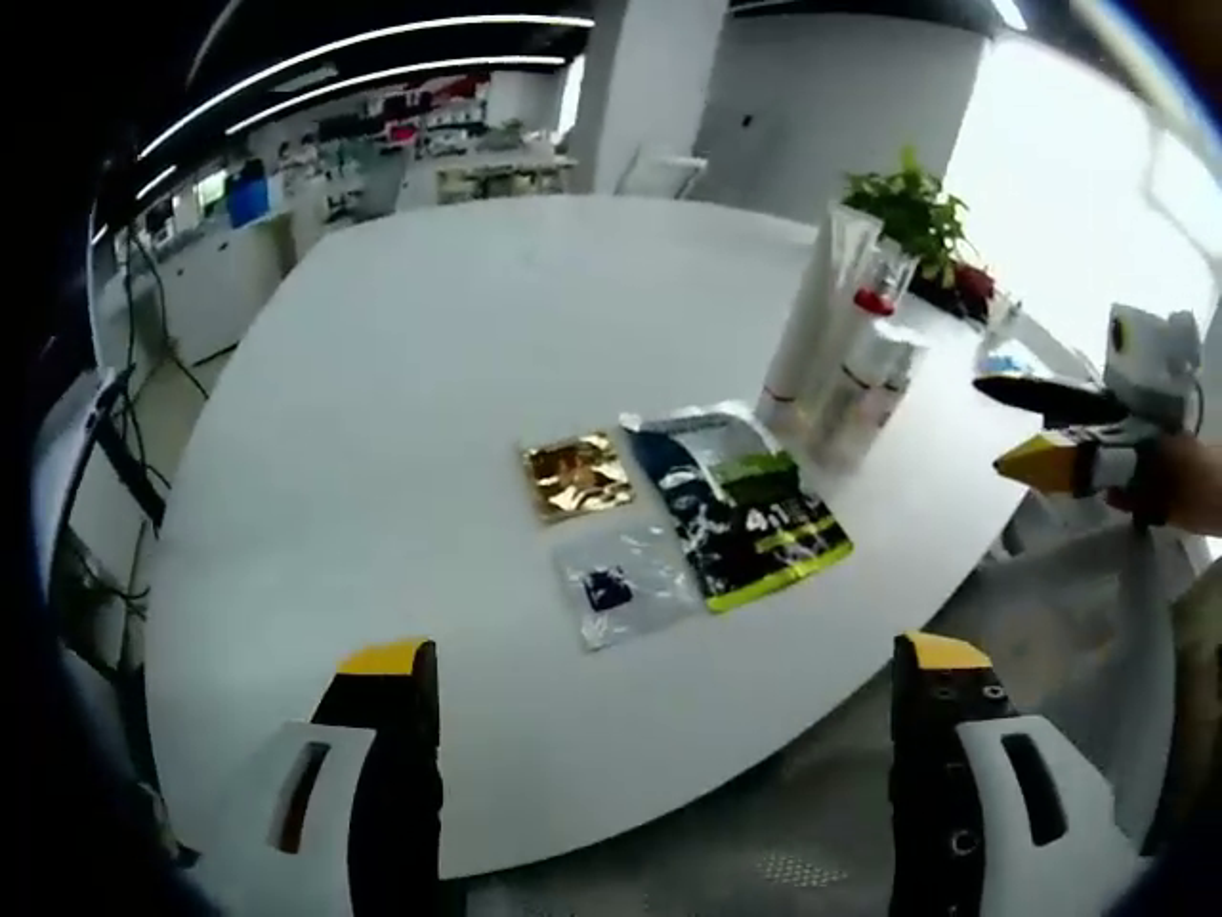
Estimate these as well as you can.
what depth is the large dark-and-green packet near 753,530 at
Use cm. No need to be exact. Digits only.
25
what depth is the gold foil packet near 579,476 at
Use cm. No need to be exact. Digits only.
26
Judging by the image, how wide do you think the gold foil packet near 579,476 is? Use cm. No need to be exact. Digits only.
6
